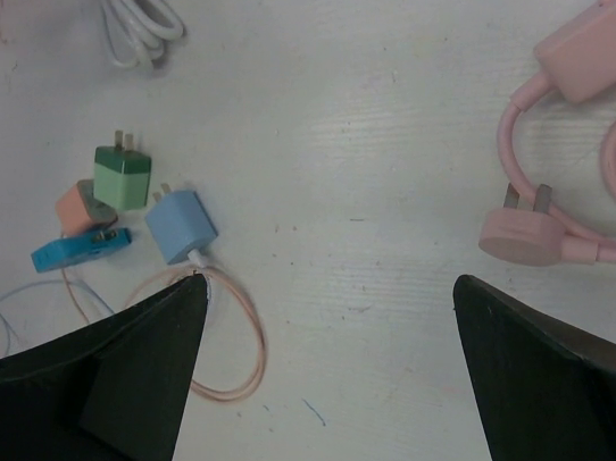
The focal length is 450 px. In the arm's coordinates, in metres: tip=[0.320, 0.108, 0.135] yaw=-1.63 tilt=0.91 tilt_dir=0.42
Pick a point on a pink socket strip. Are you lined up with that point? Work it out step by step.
Pink socket strip: at (609, 36)
Spot straight below the gripper: (442, 242)
Error right in the picture: about 0.077 m
Error up in the picture: about 0.089 m
Picture right, in the arm's axes = (cos(yaw), sin(yaw)) = (cos(-1.63), sin(-1.63)) = (-0.059, -0.998)
Picture up, in the arm's axes = (-sin(yaw), cos(yaw)) = (0.998, -0.059)
Move = error right * picture right + error up * picture up = 0.077 * (-0.059, -0.998) + 0.089 * (0.998, -0.059) = (0.084, -0.082) m
New position = tip + move = (0.320, 0.108) + (0.084, -0.082) = (0.404, 0.026) m
Length of the move = sqrt(0.084^2 + (-0.082)^2) = 0.117 m
Lined up (within 0.02 m)? 0.117 >= 0.02, so no
